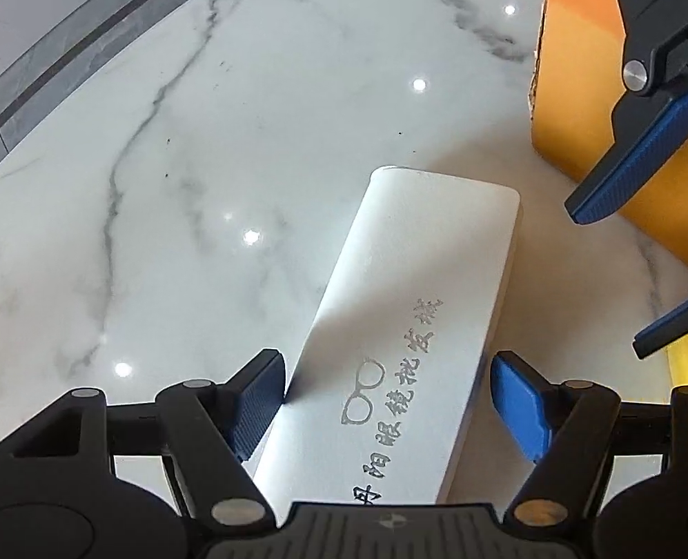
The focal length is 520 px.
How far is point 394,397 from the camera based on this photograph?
14.4 centimetres

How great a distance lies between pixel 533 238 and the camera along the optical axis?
0.621 ft

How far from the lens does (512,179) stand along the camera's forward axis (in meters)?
0.202

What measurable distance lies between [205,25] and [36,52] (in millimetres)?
1203

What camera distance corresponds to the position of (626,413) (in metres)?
0.087

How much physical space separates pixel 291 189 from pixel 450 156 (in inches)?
2.77

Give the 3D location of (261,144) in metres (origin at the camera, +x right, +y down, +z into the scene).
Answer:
(-0.040, -0.063, 0.237)

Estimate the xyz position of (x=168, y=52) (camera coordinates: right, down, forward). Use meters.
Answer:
(-0.114, -0.140, 0.290)

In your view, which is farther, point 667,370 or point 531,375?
point 667,370

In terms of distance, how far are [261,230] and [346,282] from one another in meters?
0.067

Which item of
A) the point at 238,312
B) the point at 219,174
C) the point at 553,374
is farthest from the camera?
the point at 219,174

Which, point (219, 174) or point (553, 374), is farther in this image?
point (219, 174)

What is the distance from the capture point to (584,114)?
16.0 centimetres

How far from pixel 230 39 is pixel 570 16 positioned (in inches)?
8.37

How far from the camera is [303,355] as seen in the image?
15.4 centimetres

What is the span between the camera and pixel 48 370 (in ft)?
0.683

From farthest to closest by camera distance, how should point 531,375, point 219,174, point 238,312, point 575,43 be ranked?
point 219,174
point 238,312
point 575,43
point 531,375

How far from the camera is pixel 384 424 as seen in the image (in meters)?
0.141

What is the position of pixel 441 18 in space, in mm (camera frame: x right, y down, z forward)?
(52, -143, 254)

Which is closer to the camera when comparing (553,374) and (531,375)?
(531,375)

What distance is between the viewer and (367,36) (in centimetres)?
25.8

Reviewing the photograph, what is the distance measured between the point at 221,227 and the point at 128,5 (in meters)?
1.227

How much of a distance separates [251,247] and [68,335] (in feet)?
0.321
